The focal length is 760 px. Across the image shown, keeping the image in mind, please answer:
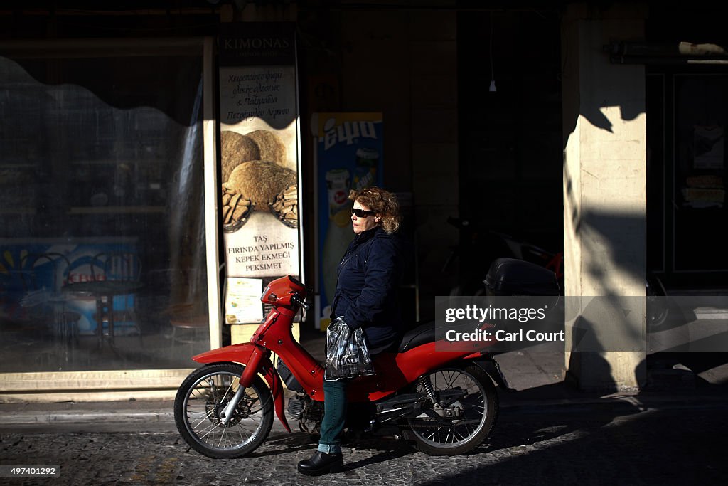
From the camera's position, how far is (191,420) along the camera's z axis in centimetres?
537

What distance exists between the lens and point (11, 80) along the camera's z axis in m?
6.71

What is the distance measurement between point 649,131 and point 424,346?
19.3 feet

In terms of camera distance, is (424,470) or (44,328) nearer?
(424,470)

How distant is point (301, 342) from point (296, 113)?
313cm

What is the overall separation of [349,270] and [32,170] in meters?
3.47

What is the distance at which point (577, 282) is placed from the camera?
6699 mm

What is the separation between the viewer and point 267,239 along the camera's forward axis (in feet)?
21.6

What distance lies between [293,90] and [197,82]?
0.91m

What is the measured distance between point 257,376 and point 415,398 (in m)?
1.10

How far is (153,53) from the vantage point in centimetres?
673

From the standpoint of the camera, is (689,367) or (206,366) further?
(689,367)

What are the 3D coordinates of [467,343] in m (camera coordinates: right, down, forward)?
(0.71, 0.69, 5.24)

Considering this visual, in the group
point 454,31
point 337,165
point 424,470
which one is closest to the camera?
point 424,470

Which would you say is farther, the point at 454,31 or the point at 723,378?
the point at 454,31

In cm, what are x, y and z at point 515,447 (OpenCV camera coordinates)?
(110, 148, 553)

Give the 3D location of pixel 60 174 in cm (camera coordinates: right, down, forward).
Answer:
(-270, -61, 678)

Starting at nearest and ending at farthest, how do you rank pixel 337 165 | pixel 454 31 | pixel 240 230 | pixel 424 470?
pixel 424 470, pixel 240 230, pixel 337 165, pixel 454 31

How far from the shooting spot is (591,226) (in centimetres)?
661

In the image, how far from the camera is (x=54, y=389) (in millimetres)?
6750

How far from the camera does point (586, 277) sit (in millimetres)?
6637

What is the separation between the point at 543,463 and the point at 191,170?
3839 millimetres

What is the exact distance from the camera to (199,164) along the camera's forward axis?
678 centimetres
